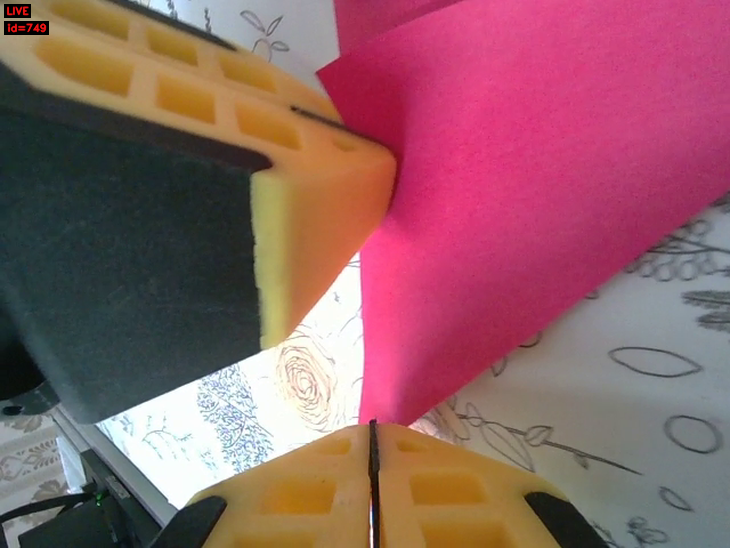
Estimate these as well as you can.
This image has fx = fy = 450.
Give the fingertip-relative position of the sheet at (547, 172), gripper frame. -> Travel 0.026 m right, 0.057 m up and 0.002 m back.
